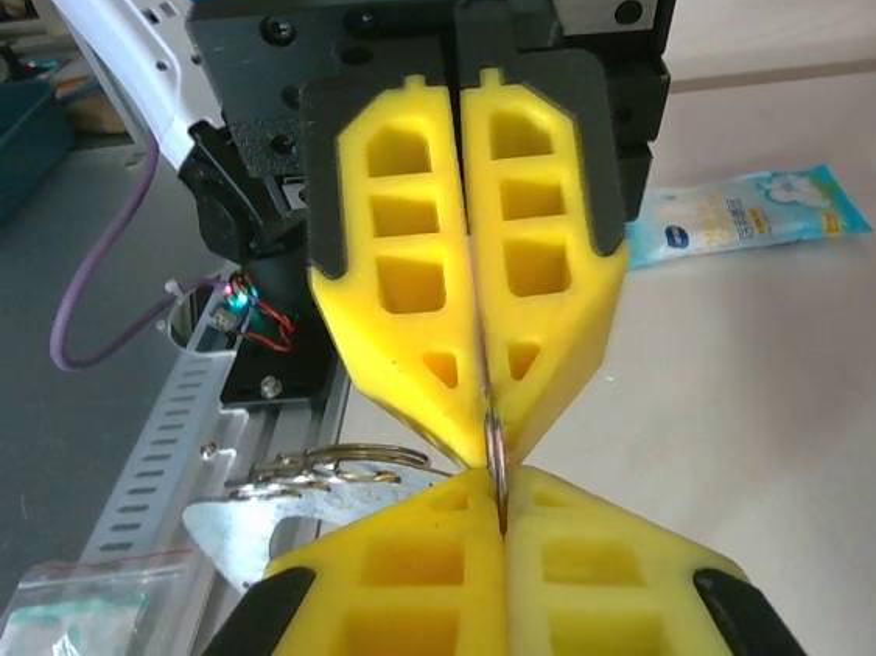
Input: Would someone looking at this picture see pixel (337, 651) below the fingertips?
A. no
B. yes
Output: B. yes
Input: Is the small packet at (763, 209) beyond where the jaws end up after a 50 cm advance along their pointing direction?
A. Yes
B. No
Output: B. No
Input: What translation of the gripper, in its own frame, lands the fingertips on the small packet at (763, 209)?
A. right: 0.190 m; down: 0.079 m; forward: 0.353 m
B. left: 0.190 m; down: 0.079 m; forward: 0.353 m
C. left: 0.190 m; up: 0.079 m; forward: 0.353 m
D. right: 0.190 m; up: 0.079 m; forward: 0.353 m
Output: A. right: 0.190 m; down: 0.079 m; forward: 0.353 m
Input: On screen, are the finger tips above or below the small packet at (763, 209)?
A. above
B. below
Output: B. below
